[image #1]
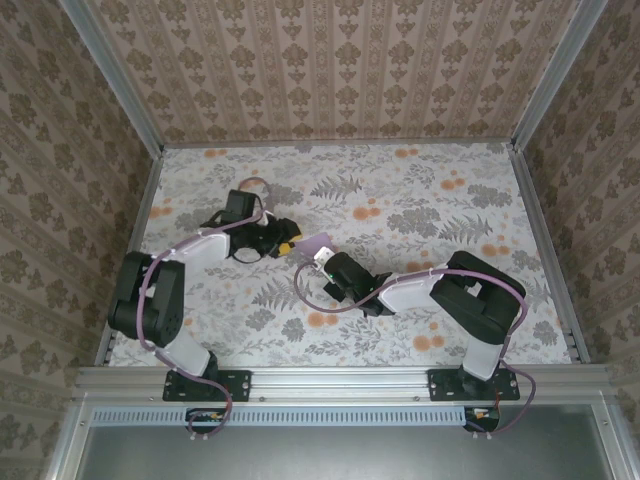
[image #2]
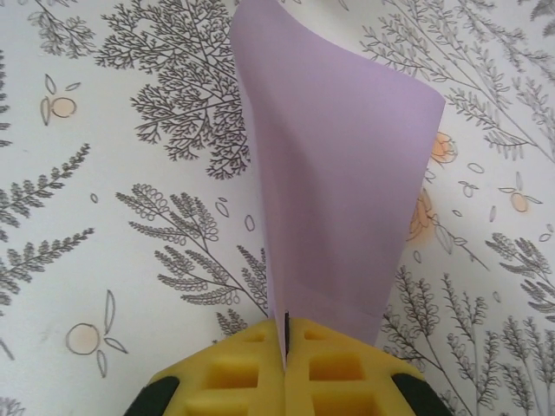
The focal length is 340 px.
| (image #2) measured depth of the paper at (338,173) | 127 millimeters |
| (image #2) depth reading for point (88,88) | 115 millimeters |
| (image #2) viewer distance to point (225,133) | 124 millimeters |
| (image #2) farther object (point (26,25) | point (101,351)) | point (26,25) |
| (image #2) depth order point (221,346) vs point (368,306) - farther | point (368,306) |
